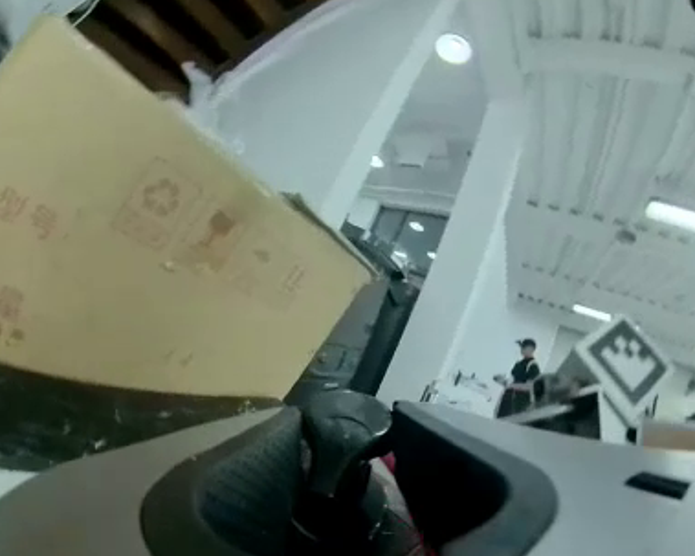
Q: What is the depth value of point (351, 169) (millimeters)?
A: 710mm.
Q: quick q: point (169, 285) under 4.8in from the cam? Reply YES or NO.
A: NO.
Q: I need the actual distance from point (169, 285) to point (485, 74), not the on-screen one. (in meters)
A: 1.95m.
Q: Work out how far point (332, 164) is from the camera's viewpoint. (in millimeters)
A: 711mm.
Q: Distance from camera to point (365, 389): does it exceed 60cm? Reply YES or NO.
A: YES.
